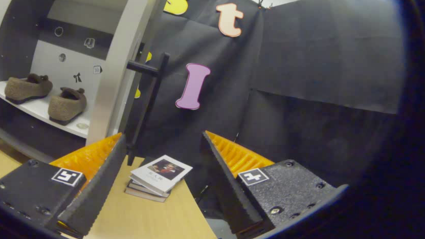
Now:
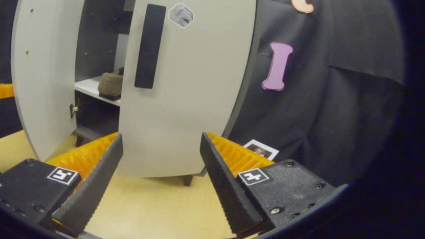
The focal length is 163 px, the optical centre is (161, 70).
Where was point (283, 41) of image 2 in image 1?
[201, 62]
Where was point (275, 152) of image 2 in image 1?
[188, 168]
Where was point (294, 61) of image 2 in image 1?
[212, 82]
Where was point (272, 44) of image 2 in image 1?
[188, 65]
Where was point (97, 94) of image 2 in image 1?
[4, 97]
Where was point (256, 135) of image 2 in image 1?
[168, 151]
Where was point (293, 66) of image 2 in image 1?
[210, 87]
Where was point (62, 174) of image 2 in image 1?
on the gripper
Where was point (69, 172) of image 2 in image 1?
on the gripper
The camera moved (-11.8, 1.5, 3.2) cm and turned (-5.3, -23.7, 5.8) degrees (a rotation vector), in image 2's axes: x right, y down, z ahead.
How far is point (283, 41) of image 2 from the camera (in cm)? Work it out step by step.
In image 1: (201, 62)
Lens distortion: too large to triangulate
Estimated depth ≈ 73.6 cm
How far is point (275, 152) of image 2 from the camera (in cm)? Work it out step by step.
In image 1: (188, 168)
Lens distortion: too large to triangulate
Estimated depth ≈ 60.1 cm
